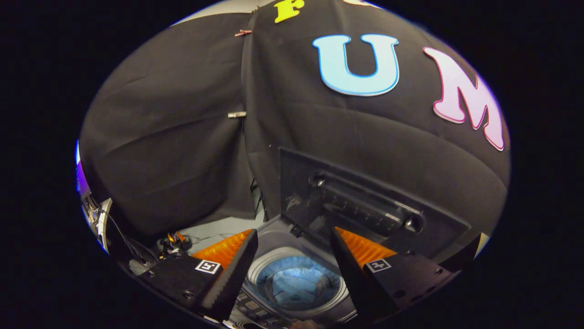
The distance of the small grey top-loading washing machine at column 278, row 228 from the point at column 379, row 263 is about 31.0 centimetres.
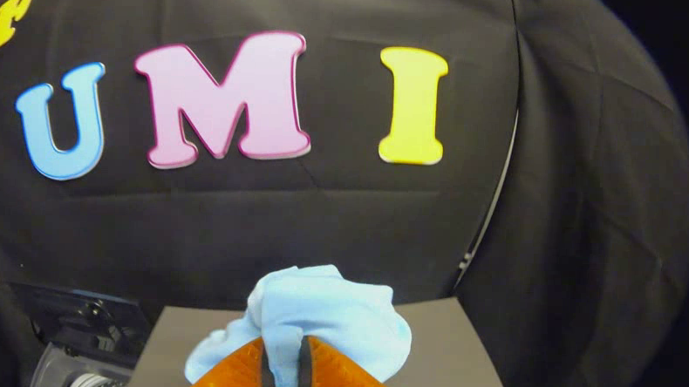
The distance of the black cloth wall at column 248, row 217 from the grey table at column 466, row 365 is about 52.4 centimetres.
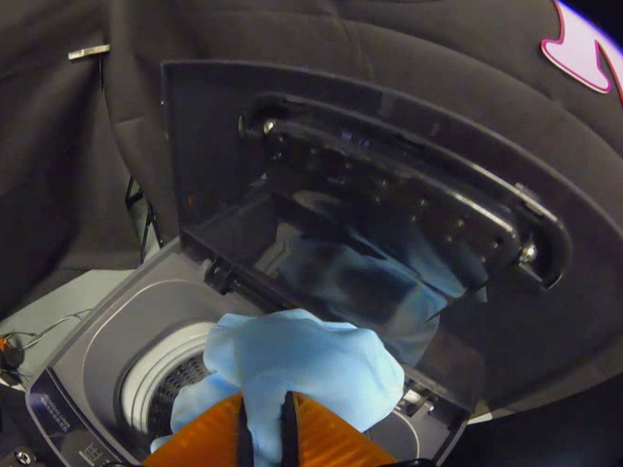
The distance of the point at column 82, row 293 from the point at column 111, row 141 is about 68.9 centimetres.
